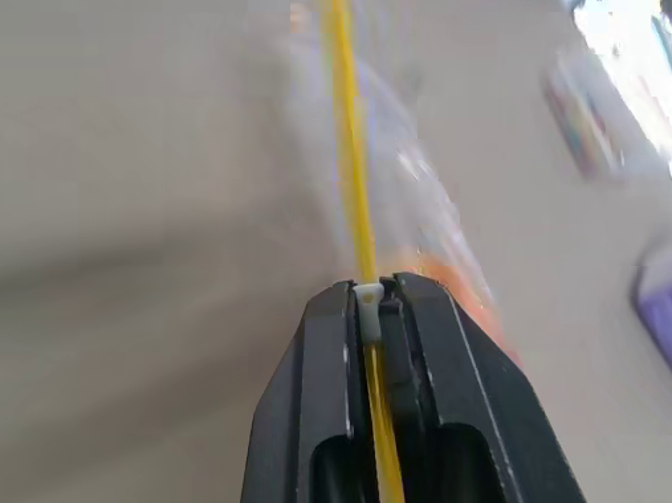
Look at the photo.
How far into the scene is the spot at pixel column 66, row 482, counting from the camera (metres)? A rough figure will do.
The spot at pixel column 66, row 482 sits about 0.11 m away.
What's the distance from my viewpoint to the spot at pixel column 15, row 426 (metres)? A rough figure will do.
The spot at pixel column 15, row 426 sits about 0.10 m away.
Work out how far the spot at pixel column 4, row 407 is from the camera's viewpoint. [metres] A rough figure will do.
Roughly 0.10 m from the viewpoint.
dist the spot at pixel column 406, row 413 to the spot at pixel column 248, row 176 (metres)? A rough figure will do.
~0.12 m
